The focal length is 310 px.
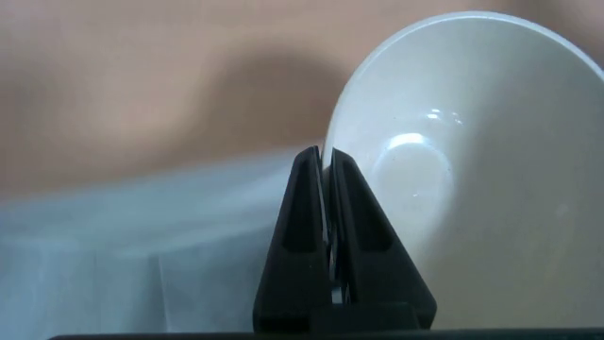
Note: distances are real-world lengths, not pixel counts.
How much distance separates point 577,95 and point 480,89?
37 millimetres

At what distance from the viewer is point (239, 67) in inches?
7.55

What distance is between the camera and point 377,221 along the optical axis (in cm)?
8.7

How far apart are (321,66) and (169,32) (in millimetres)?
98

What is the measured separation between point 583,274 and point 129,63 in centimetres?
25.2

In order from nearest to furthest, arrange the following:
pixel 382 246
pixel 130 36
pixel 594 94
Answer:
pixel 382 246
pixel 594 94
pixel 130 36

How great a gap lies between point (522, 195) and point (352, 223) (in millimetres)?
122

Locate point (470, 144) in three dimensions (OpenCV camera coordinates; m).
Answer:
(0.091, -0.016, 0.166)

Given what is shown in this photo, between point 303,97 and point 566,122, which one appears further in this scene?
point 303,97

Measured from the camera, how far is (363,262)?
78mm

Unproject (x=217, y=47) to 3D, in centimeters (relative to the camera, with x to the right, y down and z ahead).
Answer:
(-5.3, -7.9, 19.4)

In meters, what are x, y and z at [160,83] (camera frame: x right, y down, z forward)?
(-0.082, -0.052, 0.179)

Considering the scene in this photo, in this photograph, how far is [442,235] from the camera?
0.167 m

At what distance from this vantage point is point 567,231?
14.2cm

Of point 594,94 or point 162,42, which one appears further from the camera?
point 162,42

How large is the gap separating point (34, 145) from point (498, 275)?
24.3 cm

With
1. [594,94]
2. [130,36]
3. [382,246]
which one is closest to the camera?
[382,246]

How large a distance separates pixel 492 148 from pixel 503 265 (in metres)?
0.060

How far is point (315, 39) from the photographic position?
0.210m

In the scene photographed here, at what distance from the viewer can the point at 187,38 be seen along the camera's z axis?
192mm

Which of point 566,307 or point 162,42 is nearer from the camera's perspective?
point 566,307

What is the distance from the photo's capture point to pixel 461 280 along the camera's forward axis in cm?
15.6

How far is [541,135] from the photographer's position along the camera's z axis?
0.149 metres
